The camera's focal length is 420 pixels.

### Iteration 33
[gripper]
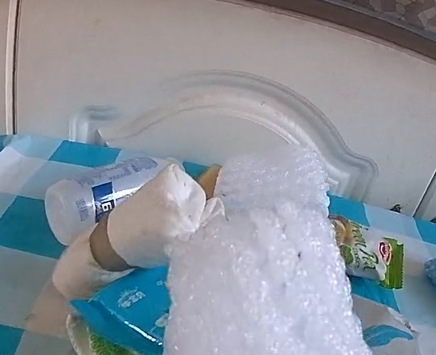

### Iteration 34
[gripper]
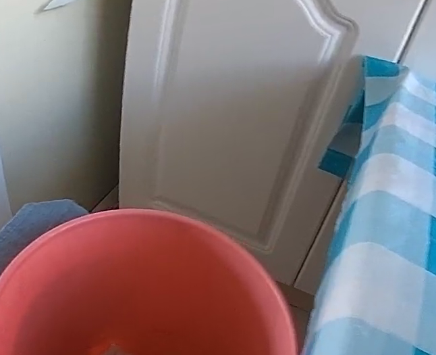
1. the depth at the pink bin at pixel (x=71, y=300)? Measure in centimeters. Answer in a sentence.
The range from the camera to the pink bin at pixel (x=71, y=300) is 32.8 centimeters.
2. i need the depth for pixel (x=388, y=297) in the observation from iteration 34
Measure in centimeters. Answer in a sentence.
Pixel (x=388, y=297) in the observation from iteration 34 lies at roughly 18.6 centimeters from the camera.
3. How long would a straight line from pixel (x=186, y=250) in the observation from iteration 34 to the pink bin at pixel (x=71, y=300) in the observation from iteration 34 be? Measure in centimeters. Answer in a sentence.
Pixel (x=186, y=250) in the observation from iteration 34 and the pink bin at pixel (x=71, y=300) in the observation from iteration 34 sit about 11.1 centimeters from each other.
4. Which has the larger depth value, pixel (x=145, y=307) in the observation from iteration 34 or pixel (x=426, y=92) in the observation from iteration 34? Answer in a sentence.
Given pixel (x=145, y=307) in the observation from iteration 34 and pixel (x=426, y=92) in the observation from iteration 34, the farther one from the lens is pixel (x=426, y=92) in the observation from iteration 34.
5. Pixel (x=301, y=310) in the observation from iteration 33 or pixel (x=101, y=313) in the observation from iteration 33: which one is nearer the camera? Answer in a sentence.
Between pixel (x=301, y=310) in the observation from iteration 33 and pixel (x=101, y=313) in the observation from iteration 33, the lens is nearest to pixel (x=301, y=310) in the observation from iteration 33.
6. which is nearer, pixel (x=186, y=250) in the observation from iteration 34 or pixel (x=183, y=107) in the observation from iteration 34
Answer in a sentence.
Of pixel (x=186, y=250) in the observation from iteration 34 and pixel (x=183, y=107) in the observation from iteration 34, the one in front from the camera's view is pixel (x=186, y=250) in the observation from iteration 34.
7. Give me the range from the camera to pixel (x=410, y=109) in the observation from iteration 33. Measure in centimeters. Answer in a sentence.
Along the camera's viewing axis, pixel (x=410, y=109) in the observation from iteration 33 is 34.2 centimeters out.
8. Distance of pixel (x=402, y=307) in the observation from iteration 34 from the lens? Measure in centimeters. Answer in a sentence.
The camera is separated from pixel (x=402, y=307) in the observation from iteration 34 by 18.3 centimeters.
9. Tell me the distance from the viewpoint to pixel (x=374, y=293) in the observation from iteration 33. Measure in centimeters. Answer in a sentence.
The distance from the camera to pixel (x=374, y=293) in the observation from iteration 33 is 26.6 centimeters.
